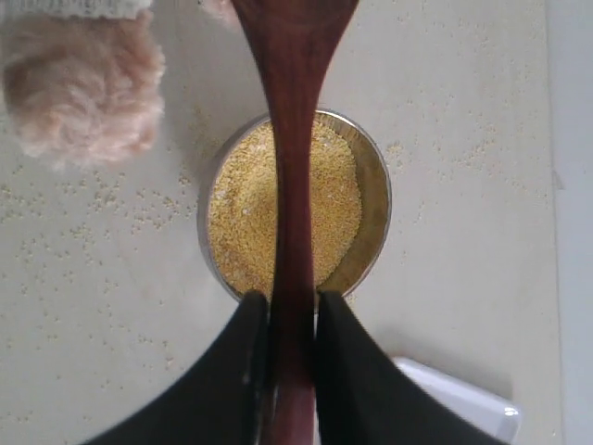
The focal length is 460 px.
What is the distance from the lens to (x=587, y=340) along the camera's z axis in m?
0.552

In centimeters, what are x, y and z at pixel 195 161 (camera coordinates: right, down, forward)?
(-6.8, -2.9, 31.7)

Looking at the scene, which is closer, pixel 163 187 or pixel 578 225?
pixel 163 187

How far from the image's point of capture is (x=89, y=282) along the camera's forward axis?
0.295m

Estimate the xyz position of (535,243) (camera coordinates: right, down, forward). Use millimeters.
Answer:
(274, 46, 524)

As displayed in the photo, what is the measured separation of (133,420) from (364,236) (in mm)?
280

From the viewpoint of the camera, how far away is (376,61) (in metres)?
0.378

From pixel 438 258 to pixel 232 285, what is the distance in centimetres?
24.3

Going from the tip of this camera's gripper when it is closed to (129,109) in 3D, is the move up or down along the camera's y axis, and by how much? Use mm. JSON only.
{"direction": "up", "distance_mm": 60}

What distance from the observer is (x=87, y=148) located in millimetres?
140

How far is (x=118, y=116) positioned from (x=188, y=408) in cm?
9.7

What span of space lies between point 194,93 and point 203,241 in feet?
0.350

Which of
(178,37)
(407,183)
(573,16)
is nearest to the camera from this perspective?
(178,37)

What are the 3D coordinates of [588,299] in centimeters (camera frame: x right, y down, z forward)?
(34.1, 11.2, 53.4)

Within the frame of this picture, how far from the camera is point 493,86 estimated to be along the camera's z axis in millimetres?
451

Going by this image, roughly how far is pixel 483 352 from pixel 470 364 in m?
0.022

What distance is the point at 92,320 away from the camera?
30.0 cm

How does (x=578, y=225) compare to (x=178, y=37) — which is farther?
(x=578, y=225)

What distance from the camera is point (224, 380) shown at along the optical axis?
7.6 centimetres

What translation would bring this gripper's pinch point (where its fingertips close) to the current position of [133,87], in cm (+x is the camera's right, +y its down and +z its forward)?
(-4.8, -6.7, 2.0)

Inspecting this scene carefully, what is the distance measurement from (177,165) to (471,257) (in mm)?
320

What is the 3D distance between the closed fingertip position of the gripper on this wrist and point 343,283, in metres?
0.208

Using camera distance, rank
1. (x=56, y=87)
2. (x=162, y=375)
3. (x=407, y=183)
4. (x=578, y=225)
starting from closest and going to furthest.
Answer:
(x=56, y=87) < (x=162, y=375) < (x=407, y=183) < (x=578, y=225)

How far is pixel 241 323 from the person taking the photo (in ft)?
0.316

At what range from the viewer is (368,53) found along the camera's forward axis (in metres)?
0.372

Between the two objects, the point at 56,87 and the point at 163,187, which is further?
the point at 163,187

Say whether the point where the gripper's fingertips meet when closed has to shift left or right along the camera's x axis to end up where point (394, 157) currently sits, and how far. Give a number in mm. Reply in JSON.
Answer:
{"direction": "right", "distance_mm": 89}
